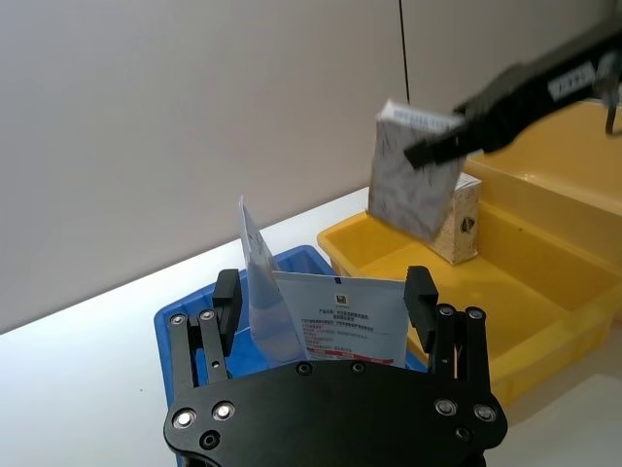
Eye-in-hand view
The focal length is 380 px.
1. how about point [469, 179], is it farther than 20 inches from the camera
No.
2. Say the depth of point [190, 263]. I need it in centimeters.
56 centimeters.
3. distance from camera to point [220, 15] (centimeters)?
47 centimeters.
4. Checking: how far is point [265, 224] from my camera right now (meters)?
0.62 meters.
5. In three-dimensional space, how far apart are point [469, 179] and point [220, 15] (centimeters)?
36 centimeters.
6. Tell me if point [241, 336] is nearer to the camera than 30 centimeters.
No.
